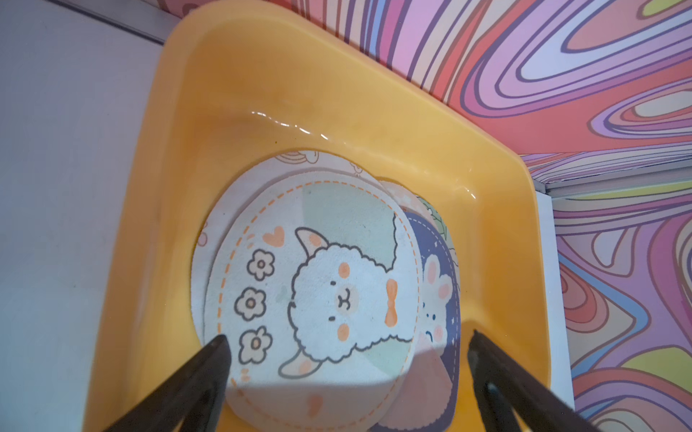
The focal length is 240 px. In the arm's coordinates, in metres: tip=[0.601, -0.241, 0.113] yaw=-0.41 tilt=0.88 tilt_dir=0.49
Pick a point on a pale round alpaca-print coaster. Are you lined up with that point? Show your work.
Pale round alpaca-print coaster: at (318, 284)
Spot straight below the gripper: (273, 315)
Offset right in the picture ≈ 0.032 m
Offset up in the picture ≈ 0.016 m
Picture right, in the arm's axes = (cos(yaw), sin(yaw)) = (cos(-0.41), sin(-0.41)) = (0.917, -0.399)
Picture up, in the arm's axes = (-sin(yaw), cos(yaw)) = (0.399, 0.917)
Move = offset right · picture right + offset up · picture up = 0.032 · (0.917, -0.399) + 0.016 · (0.399, 0.917) = (0.036, 0.002) m
New position = tip + move = (0.601, -0.241) + (0.036, 0.002) = (0.637, -0.239) m
Distance to move = √(0.036² + 0.002²) = 0.036 m
Lined up (within 0.02 m)? 0.036 ≥ 0.02, so no
